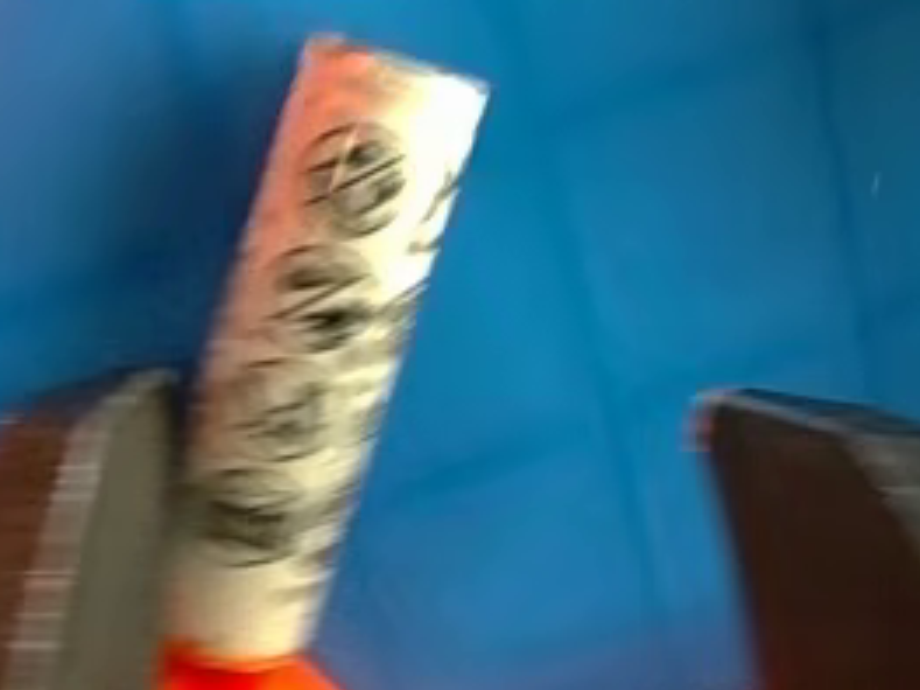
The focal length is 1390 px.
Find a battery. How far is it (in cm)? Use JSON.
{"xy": [379, 131], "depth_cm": 9.6}
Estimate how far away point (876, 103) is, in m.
0.119
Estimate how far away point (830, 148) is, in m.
0.120
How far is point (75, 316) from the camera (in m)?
0.108
